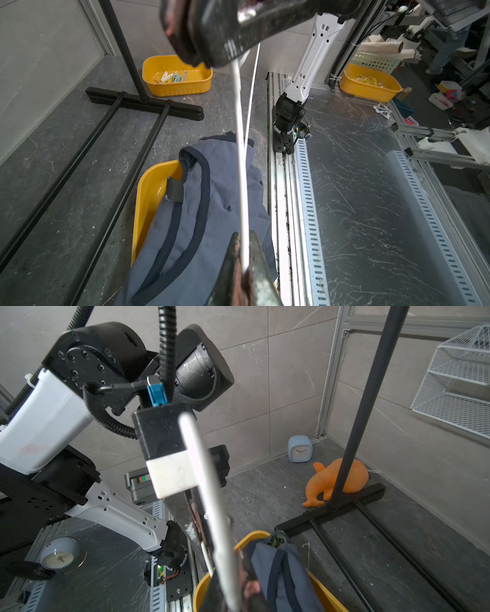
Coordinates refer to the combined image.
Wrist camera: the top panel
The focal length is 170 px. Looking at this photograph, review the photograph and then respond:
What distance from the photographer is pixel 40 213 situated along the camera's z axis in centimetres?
38.6

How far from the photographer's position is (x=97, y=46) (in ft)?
2.33

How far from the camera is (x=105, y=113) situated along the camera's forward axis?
56.1 centimetres

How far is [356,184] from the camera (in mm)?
539

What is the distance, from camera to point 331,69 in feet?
2.54

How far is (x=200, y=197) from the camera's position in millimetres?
304

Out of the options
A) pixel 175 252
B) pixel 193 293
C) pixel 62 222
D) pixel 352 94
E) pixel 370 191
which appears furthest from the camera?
pixel 352 94

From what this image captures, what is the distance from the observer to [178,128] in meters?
0.57

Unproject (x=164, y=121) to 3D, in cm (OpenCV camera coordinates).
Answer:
(-27.1, -7.9, 58.0)

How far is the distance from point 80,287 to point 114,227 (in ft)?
0.34

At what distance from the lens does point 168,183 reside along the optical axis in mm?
303

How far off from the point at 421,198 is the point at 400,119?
34.5 cm

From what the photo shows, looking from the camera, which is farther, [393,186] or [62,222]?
[393,186]

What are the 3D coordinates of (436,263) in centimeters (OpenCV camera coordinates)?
(49.4, 28.2, 44.2)

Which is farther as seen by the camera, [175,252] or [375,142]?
[375,142]

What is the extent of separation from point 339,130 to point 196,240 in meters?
0.62

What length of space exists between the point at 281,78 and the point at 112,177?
724 millimetres
